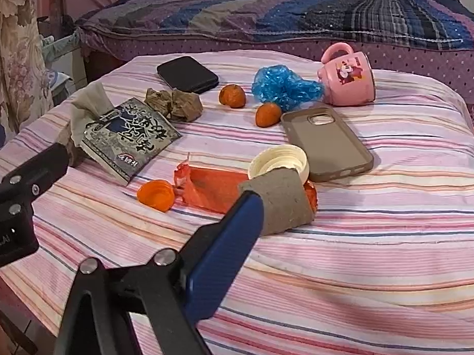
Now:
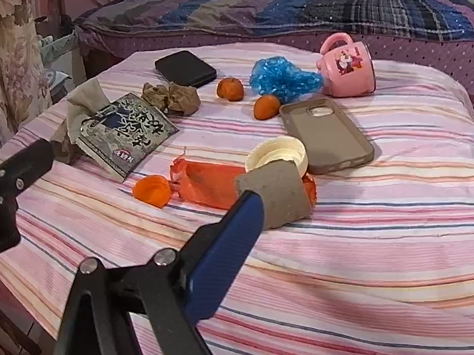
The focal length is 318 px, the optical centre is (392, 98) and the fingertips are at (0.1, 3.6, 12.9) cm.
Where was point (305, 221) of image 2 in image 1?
[306, 227]
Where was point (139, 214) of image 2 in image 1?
[144, 218]
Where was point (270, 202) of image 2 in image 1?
[272, 208]
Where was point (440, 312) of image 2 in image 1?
[436, 315]
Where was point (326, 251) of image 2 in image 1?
[327, 256]
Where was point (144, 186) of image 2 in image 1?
[148, 190]
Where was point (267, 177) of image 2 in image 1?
[271, 184]
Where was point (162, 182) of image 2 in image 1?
[166, 187]
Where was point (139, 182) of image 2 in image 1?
[144, 186]
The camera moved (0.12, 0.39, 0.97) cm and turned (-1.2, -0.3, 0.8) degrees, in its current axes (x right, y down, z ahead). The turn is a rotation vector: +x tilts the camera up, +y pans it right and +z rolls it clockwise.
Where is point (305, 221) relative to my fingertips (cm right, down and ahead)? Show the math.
Same point in image 1: (306, 227)
Lens distortion: too large to triangulate
Depth by eye ≈ 23.8 cm
Right of the camera ≈ -7.1 cm
Down from the camera ≈ 10.1 cm
From the fingertips = (right, down, depth) - fingertips = (-7.1, 10.1, 23.8) - (0.1, 3.6, 12.9) = (-7.2, 6.5, 10.9) cm
Between the fingers? no
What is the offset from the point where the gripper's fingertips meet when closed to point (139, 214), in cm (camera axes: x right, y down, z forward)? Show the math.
Same point in image 1: (144, 218)
Lens distortion: too large to triangulate
Depth by eye ≈ 19.6 cm
Right of the camera ≈ -22.0 cm
Down from the camera ≈ 10.1 cm
From the fingertips = (right, down, depth) - fingertips = (-22.0, 10.1, 19.6) - (0.1, 3.6, 12.9) = (-22.1, 6.5, 6.7) cm
Between the fingers? no
